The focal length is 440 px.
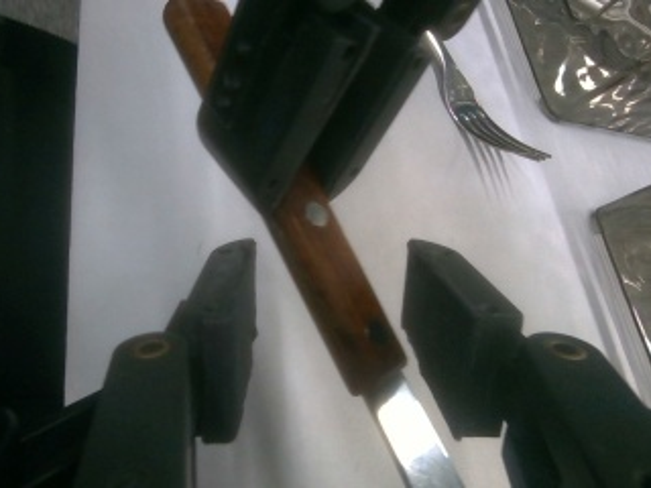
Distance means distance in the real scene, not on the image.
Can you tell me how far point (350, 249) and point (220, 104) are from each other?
0.040 m

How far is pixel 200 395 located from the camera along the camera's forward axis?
0.229 feet

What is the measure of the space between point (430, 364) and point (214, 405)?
0.043m

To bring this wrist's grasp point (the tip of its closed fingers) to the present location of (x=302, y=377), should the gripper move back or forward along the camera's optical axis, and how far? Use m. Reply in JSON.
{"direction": "forward", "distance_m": 0.025}

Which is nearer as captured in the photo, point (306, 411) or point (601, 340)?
point (306, 411)

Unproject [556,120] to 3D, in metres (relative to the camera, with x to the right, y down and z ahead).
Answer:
(0.132, -0.071, 0.263)

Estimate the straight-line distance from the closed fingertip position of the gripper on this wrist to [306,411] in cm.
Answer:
5.0

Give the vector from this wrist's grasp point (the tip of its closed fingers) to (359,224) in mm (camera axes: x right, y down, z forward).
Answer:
(13, -14, 58)

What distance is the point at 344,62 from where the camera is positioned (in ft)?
0.234

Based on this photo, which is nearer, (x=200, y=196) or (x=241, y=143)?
(x=241, y=143)

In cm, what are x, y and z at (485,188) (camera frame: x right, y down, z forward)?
(7.4, -2.6, 21.3)

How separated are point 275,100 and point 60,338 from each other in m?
0.087

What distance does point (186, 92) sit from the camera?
0.510 feet

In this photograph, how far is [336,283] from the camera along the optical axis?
0.089 m

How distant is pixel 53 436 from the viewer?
58 millimetres

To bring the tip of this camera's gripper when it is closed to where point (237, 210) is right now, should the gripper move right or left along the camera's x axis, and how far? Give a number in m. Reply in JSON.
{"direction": "left", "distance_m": 0.030}

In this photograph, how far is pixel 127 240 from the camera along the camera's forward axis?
12.8cm

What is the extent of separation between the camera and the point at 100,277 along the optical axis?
0.120 m

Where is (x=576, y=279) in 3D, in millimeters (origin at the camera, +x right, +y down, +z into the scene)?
(119, 17, 220)

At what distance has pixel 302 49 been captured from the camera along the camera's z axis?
0.230 ft

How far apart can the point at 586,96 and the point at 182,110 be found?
8.35 inches

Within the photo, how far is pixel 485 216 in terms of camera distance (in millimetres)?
206

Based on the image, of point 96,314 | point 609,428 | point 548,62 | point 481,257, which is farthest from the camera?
point 548,62

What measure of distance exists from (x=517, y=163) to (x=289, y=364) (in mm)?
163

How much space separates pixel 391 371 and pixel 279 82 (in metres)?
0.058

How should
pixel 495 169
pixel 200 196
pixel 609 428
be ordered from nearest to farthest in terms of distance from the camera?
pixel 609 428, pixel 200 196, pixel 495 169

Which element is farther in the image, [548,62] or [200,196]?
[548,62]
